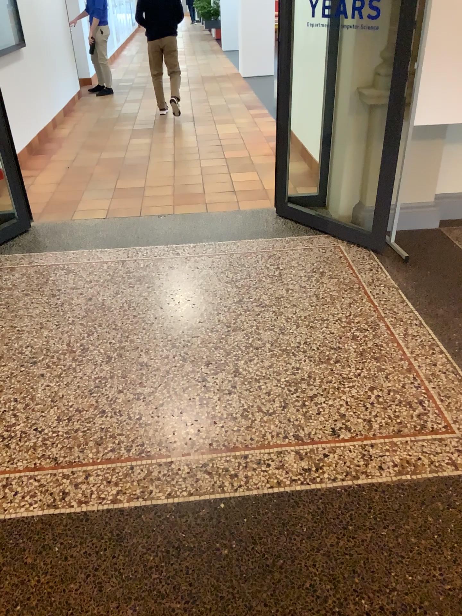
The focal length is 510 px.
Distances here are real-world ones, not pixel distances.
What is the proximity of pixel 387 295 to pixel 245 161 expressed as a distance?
8.54 feet

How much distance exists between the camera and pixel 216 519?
5.29 ft

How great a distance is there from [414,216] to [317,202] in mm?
666

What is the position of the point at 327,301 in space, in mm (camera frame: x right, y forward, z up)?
(520, 2738, 3)

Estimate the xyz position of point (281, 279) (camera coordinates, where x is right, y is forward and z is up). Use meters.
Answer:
(0.30, 2.96, 0.13)

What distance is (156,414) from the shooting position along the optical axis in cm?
204

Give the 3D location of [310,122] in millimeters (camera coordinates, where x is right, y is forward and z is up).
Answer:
(693, 4410, 1539)

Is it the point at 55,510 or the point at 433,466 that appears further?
the point at 433,466

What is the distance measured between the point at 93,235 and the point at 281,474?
2362mm

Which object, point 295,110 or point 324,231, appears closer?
point 324,231

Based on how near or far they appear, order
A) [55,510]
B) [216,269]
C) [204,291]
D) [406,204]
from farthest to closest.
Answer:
[406,204]
[216,269]
[204,291]
[55,510]

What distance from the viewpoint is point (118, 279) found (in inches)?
119

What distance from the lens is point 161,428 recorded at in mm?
1970

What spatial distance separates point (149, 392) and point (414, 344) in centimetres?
123

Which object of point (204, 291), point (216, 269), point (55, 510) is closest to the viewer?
point (55, 510)

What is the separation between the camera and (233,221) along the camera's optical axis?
3.71 metres

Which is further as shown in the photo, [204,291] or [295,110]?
[295,110]

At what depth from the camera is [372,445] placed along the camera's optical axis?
6.11ft

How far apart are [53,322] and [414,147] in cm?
244

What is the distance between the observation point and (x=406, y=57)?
2.61 metres

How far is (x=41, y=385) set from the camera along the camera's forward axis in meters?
2.20

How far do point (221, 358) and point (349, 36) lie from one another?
2.05m

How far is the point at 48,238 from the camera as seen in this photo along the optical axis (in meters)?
3.55
